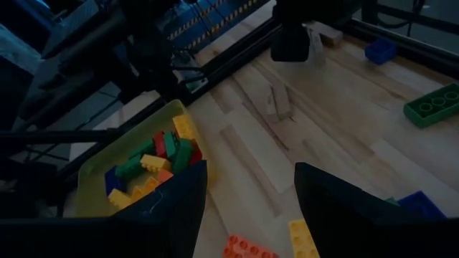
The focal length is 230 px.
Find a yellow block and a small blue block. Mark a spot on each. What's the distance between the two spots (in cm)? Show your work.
Yellow block: at (153, 163), depth ≈ 43.4 cm
Small blue block: at (381, 50), depth ≈ 38.3 cm
Gap across the image ≈ 44.0 cm
Depth gap = 43.4 − 38.3 = 5.1 cm
Distance = √(gap across the image² + depth gap²) = √(44.0² + 5.1²) = 44.3 cm
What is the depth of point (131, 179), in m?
0.48
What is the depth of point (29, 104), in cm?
78.4
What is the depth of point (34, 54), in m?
3.68
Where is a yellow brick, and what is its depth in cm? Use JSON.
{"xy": [118, 198], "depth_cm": 42.3}
